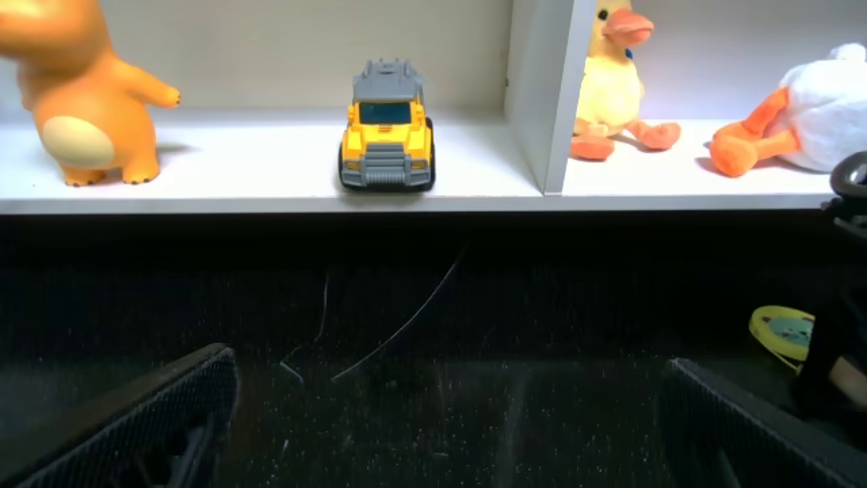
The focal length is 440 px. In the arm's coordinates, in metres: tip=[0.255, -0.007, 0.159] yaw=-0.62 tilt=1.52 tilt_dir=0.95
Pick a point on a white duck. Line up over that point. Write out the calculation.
White duck: at (813, 100)
Spot straight below the gripper: below the image
Error right in the image ≈ 0.249 m
Error up in the image ≈ 0.257 m
Image right, in the arm's axes = (cos(yaw), sin(yaw)) = (cos(-0.62), sin(-0.62)) = (0.814, -0.581)
Image up, in the arm's axes = (-sin(yaw), cos(yaw)) = (0.581, 0.814)
Move = error right × image right + error up × image up = 0.249 × (0.814, -0.581) + 0.257 × (0.581, 0.814) = (0.352, 0.065) m
Target = tip + move = (0.255, -0.007) + (0.352, 0.065) = (0.607, 0.058) m
Distance to move = √(0.352² + 0.065²) = 0.358 m
Lined up before moving (within 0.02 m)? 0.358 ≥ 0.02, so no
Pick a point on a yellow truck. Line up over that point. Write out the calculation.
Yellow truck: at (386, 129)
Spot straight below the gripper: below the image
Error right in the image ≈ -0.037 m
Error up in the image ≈ 0.207 m
Image right, in the arm's axes = (cos(yaw), sin(yaw)) = (cos(-0.62), sin(-0.62)) = (0.814, -0.581)
Image up, in the arm's axes = (-sin(yaw), cos(yaw)) = (0.581, 0.814)
Move = error right × image right + error up × image up = -0.037 × (0.814, -0.581) + 0.207 × (0.581, 0.814) = (0.090, 0.190) m
Target = tip + move = (0.255, -0.007) + (0.090, 0.190) = (0.345, 0.183) m
Distance to move = √(0.090² + 0.190²) = 0.210 m
Lined up before moving (within 0.02 m)? 0.210 ≥ 0.02, so no
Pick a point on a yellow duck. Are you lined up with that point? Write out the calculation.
Yellow duck: at (610, 82)
Spot straight below the gripper: below the image
Error right in the image ≈ 0.124 m
Error up in the image ≈ 0.298 m
Image right, in the arm's axes = (cos(yaw), sin(yaw)) = (cos(-0.62), sin(-0.62)) = (0.814, -0.581)
Image up, in the arm's axes = (-sin(yaw), cos(yaw)) = (0.581, 0.814)
Move = error right × image right + error up × image up = 0.124 × (0.814, -0.581) + 0.298 × (0.581, 0.814) = (0.274, 0.171) m
Target = tip + move = (0.255, -0.007) + (0.274, 0.171) = (0.529, 0.164) m
Distance to move = √(0.274² + 0.171²) = 0.323 m
Lined up (within 0.02 m)? 0.323 ≥ 0.02, so no
